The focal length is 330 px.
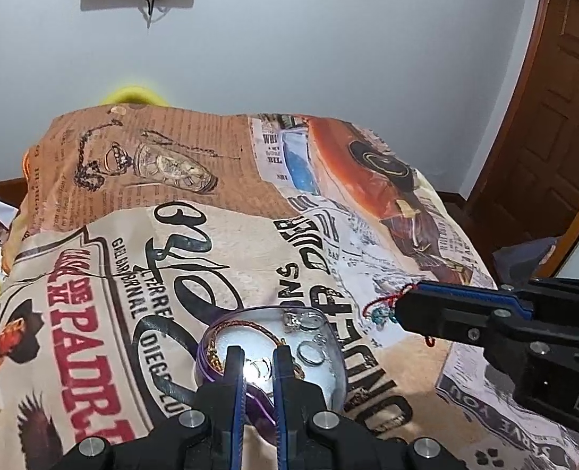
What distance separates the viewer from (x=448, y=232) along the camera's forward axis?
0.571 metres

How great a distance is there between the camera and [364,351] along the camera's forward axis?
0.254 m

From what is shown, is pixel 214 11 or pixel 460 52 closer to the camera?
pixel 214 11

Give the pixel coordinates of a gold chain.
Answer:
(239, 327)

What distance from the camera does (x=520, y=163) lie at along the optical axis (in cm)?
163.2

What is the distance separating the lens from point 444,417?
7.27 inches

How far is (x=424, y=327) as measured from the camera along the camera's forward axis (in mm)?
126

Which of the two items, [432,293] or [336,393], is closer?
[432,293]

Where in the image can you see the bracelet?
(383, 307)

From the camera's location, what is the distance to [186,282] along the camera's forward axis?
246 mm

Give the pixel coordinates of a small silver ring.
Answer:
[259, 368]

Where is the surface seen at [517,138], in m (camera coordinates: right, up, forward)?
(1.441, 0.653, 1.629)

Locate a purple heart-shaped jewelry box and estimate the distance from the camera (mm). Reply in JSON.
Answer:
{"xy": [332, 357], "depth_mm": 218}

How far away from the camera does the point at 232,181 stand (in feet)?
1.684

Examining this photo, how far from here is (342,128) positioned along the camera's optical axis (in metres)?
0.726

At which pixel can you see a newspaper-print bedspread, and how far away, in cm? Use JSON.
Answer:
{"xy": [367, 230], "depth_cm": 46.2}

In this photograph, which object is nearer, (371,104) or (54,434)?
(54,434)

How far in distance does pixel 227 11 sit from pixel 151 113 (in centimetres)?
76.0

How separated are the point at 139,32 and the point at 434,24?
1.353 meters

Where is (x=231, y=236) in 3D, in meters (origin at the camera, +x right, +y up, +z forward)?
(-0.059, -0.001, 0.332)

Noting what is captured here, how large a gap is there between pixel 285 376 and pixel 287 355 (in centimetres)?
1.5
